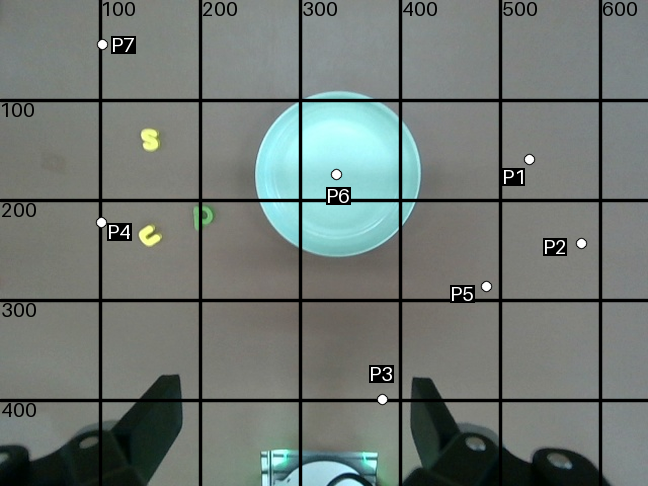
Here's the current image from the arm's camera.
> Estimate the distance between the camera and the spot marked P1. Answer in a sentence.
The distance from the camera to the spot marked P1 is 48.8 cm.
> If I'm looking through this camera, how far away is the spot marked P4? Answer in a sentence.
The spot marked P4 sits 51.6 cm from the camera.
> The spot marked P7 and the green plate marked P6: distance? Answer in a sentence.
Going straight from the spot marked P7 to the green plate marked P6 covers 30.8 cm.
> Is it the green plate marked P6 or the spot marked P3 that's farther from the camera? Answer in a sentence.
When the green plate marked P6 and the spot marked P3 are compared by camera distance, the farther is the spot marked P3.
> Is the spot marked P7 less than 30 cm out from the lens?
No.
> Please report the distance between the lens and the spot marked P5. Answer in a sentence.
The spot marked P5 sits 54.7 cm from the camera.
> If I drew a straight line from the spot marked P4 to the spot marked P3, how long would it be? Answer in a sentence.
The direct distance between the spot marked P4 and the spot marked P3 works out to 48.2 cm.
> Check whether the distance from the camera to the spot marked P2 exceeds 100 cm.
No.
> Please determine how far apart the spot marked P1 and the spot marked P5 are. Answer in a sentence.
The straight-line distance between the spot marked P1 and the spot marked P5 is 17.8 cm.
